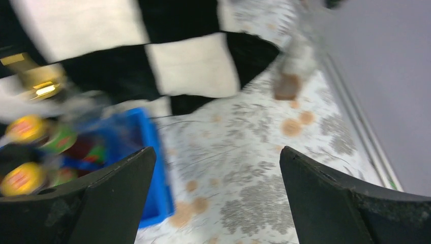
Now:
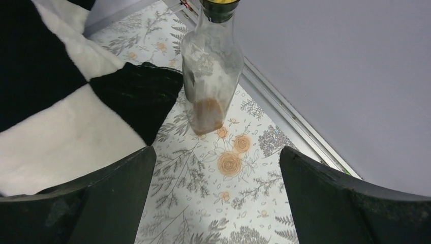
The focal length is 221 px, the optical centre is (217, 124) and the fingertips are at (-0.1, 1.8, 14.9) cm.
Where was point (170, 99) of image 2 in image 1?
[261, 65]
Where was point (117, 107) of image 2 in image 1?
[234, 55]
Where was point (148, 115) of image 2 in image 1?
[245, 71]
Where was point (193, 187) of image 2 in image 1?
[258, 132]
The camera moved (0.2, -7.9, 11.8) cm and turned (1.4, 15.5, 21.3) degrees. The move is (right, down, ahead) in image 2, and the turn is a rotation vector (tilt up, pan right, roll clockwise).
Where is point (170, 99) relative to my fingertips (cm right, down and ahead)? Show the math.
Match in image 1: (261, 65)
Lens distortion: small
Corrected for the turn = (261, 65) rotated by (-1.4, -15.5, -21.3) degrees = (179, 70)
Disparity in y = 70 − 99 = -29 px
Pixels from centre = 70 − 124 = -54 px
Depth = (focal length × move down − pixels from centre × move ahead) ÷ disparity = (221 × (-7.9) − (-54) × 11.8) ÷ (-29) = (-1745.9 − (-637.2)) ÷ (-29) = -1108.7 ÷ (-29) = 38.2 cm
Right of the camera = (x − centre x) × depth ÷ focal length = (170 − 217) × 38.2 ÷ 221 = -8.1 cm
Down from the camera = (y − centre y) × depth ÷ focal length = (99 − 124) × 38.2 ÷ 221 = -4.3 cm
Offset = (right, down, depth) − fingertips = (-8.1, -4.3, 38.2) − (-0.1, 1.8, 14.9) = (-8.0, -6.1, 23.3) cm
Is that point where the fingertips would close? no
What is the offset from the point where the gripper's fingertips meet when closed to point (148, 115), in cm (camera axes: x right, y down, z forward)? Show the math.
Match in image 1: (245, 71)
Lens distortion: small
Corrected for the turn = (245, 71) rotated by (-1.4, -15.5, -21.3) degrees = (166, 80)
Disparity in y = 80 − 115 = -35 px
Pixels from centre = 80 − 124 = -44 px
Depth = (focal length × move down − pixels from centre × move ahead) ÷ disparity = (221 × (-7.9) − (-44) × 11.8) ÷ (-35) = (-1745.9 − (-519.2)) ÷ (-35) = -1226.7 ÷ (-35) = 35.0 cm
Right of the camera = (x − centre x) × depth ÷ focal length = (148 − 217) × 35.0 ÷ 221 = -10.9 cm
Down from the camera = (y − centre y) × depth ÷ focal length = (115 − 124) × 35.0 ÷ 221 = -1.4 cm
Offset = (right, down, depth) − fingertips = (-10.9, -1.4, 35.0) − (-0.1, 1.8, 14.9) = (-10.8, -3.2, 20.1) cm
Is that point where the fingertips would close? no
